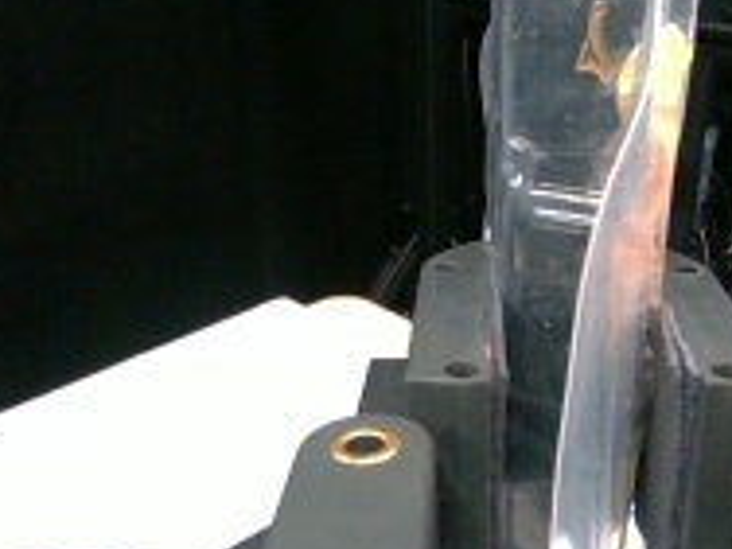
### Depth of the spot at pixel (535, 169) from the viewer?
Approx. 8.2 cm

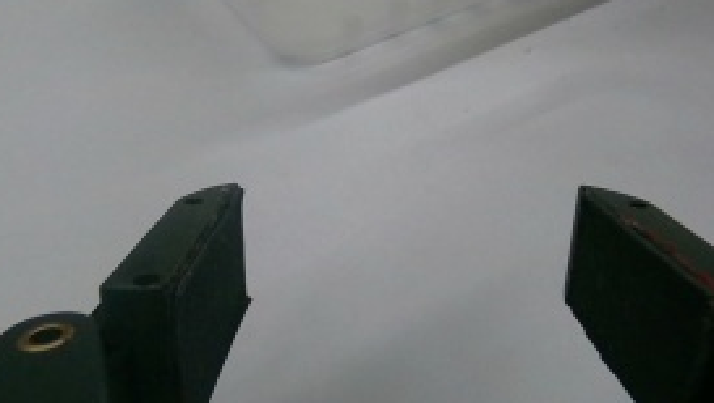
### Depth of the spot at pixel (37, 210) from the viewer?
Approx. 19.8 cm

